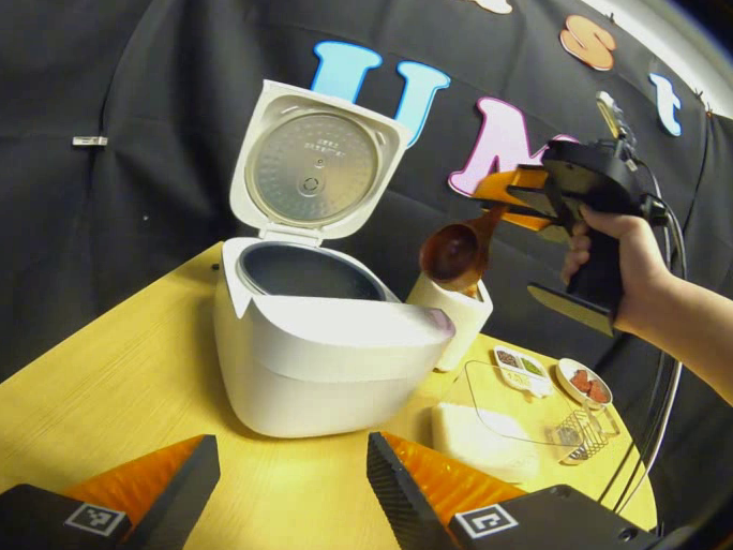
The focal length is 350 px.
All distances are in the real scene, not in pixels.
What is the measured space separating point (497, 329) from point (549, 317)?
178 millimetres

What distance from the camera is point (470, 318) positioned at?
566 mm

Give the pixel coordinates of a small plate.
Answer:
(582, 386)

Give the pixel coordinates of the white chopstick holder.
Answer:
(459, 316)

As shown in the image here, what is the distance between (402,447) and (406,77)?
0.84 meters

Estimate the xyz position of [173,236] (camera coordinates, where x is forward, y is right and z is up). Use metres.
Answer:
(0.787, -0.499, 0.120)

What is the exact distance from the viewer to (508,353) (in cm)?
76.4

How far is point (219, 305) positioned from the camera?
0.41 m

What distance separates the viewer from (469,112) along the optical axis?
0.73 m

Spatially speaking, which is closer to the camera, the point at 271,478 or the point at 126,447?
the point at 126,447

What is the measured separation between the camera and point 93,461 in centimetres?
19.9

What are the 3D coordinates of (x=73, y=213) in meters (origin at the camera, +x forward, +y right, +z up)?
(0.613, -0.718, 0.189)

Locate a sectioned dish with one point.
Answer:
(521, 369)

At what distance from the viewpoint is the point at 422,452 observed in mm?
126

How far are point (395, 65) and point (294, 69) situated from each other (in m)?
0.25

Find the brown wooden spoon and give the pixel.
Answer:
(454, 254)

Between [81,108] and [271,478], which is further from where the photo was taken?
[81,108]

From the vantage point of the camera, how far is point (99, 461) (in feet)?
0.66

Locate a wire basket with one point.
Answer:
[582, 434]

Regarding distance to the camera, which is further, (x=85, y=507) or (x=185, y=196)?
(x=185, y=196)

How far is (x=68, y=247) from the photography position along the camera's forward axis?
24.69 inches

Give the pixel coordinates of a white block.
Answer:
[475, 429]

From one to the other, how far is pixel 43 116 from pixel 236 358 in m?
0.74
